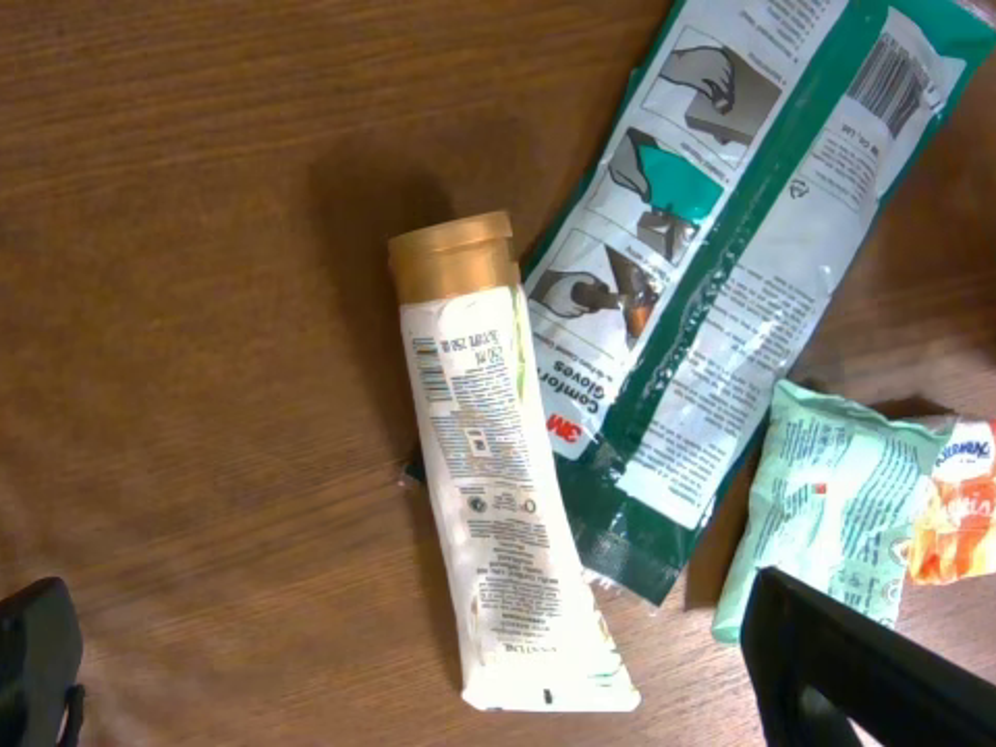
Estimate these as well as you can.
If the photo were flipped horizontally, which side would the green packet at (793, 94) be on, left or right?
left

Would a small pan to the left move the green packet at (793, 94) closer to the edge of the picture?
yes

